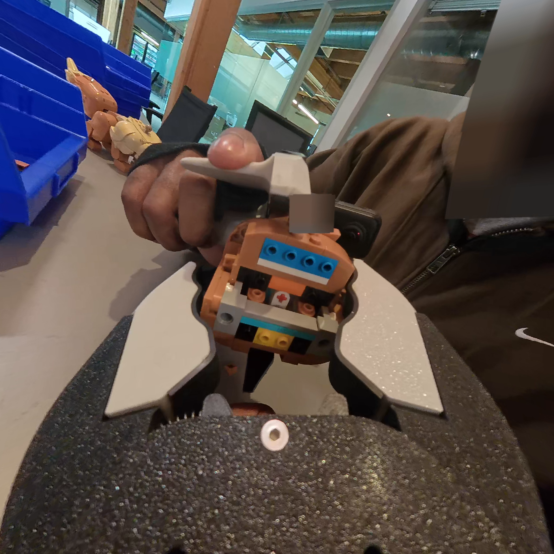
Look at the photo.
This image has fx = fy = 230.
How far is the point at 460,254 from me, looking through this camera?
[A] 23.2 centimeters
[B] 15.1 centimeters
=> A
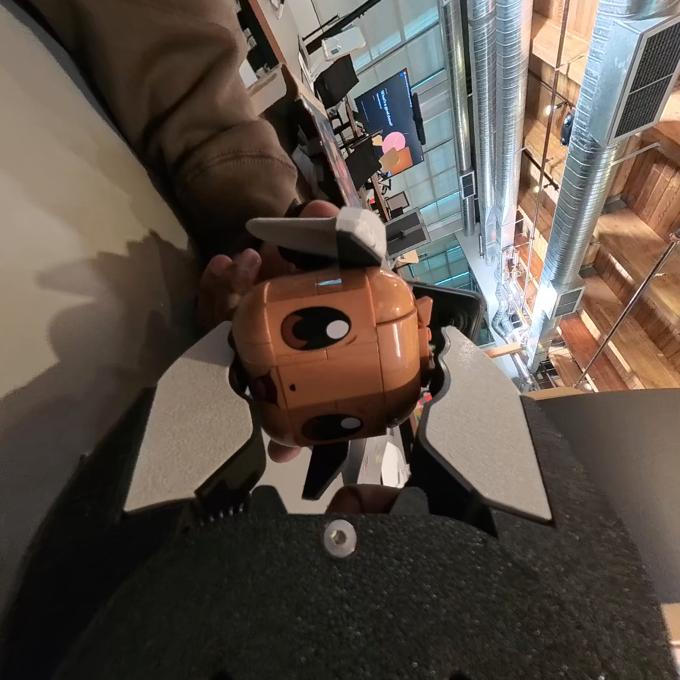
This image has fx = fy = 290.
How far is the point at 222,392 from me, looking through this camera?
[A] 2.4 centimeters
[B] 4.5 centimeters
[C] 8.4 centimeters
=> C
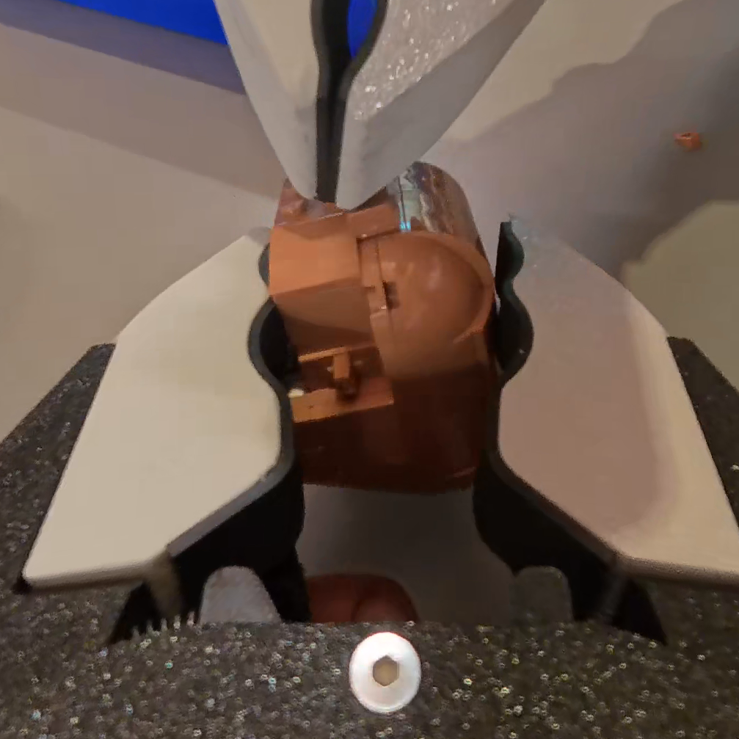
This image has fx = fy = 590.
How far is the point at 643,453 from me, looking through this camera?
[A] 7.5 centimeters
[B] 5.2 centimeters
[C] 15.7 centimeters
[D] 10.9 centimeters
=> A
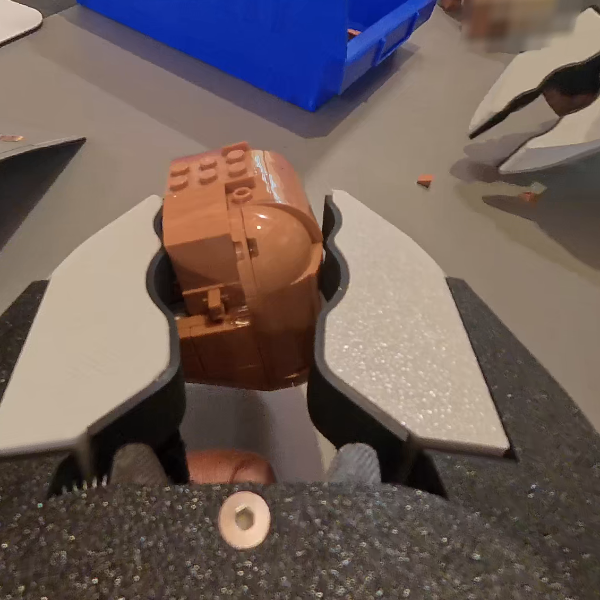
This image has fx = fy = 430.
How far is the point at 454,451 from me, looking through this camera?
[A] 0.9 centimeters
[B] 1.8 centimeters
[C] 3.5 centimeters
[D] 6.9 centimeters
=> D
